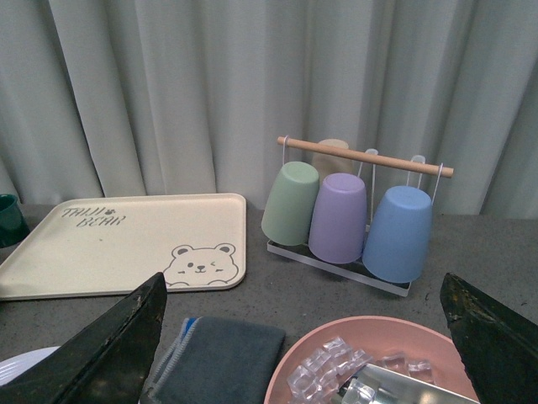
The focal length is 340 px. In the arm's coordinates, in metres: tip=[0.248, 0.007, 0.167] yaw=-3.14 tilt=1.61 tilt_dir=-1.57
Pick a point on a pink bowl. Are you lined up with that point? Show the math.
Pink bowl: pixel (382, 336)
Spot straight below the gripper: below the picture
Gap right in the picture: about 0.094 m
Gap up in the picture: about 0.148 m
Picture right, in the arm's axes = (cos(yaw), sin(yaw)) = (cos(-3.14), sin(-3.14)) = (-1.000, -0.002)
Picture up, in the arm's axes = (-sin(yaw), cos(yaw)) = (0.002, -1.000)
Move = gap right * picture right + gap up * picture up = 0.094 * (-1.000, -0.002) + 0.148 * (0.002, -1.000) = (-0.094, -0.148) m
Target = tip + move = (0.248, 0.007) + (-0.094, -0.148) = (0.154, -0.141) m
Length of the move = sqrt((-0.094)^2 + (-0.148)^2) = 0.175 m
Lined up (within 0.02 m)? 0.175 >= 0.02, so no
